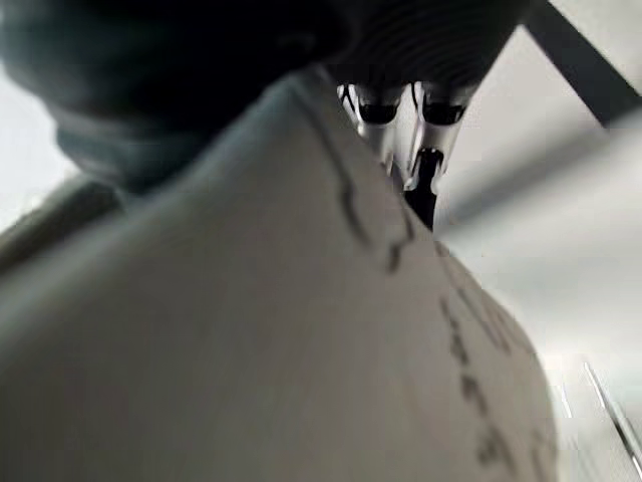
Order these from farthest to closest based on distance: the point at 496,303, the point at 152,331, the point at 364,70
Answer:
1. the point at 496,303
2. the point at 364,70
3. the point at 152,331

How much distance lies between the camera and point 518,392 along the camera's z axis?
0.07 m

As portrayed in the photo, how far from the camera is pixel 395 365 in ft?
0.17

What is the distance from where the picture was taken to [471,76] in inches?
2.63

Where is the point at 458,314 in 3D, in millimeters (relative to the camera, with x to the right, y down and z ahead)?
(32, 12, 67)

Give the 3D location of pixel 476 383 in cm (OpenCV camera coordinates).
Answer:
(3.4, 2.5, 6.4)

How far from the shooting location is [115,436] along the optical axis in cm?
3.0

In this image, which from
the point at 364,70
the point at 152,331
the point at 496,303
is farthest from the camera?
the point at 496,303

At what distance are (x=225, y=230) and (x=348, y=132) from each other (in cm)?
2.9

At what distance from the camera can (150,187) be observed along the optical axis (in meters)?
0.05

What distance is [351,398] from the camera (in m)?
0.04

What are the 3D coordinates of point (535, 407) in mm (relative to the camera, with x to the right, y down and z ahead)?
(57, 37, 79)

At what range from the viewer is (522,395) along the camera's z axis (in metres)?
0.07

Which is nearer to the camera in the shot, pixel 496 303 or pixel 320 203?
pixel 320 203

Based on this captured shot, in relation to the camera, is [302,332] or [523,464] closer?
[302,332]

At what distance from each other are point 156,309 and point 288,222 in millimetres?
22

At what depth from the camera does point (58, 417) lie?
0.099 ft

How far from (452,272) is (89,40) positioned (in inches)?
2.96

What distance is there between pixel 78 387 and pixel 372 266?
4.2 centimetres

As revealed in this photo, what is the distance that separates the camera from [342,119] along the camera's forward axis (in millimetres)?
56

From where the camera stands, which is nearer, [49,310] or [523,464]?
[49,310]

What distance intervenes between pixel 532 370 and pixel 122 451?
95 millimetres
